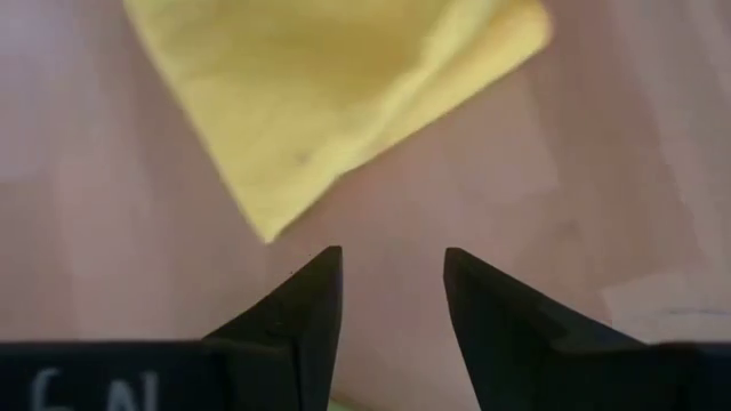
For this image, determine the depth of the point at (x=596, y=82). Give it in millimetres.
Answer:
Approximately 170 mm.
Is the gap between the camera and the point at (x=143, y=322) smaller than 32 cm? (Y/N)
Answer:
Y.
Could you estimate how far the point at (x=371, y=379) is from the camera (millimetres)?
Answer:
Approximately 162 mm.
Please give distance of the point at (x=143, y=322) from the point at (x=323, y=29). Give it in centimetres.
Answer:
Approximately 16.3 cm.
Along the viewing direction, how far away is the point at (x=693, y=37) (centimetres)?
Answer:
Approximately 16.8 cm.
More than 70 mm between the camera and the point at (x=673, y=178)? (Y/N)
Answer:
Y.
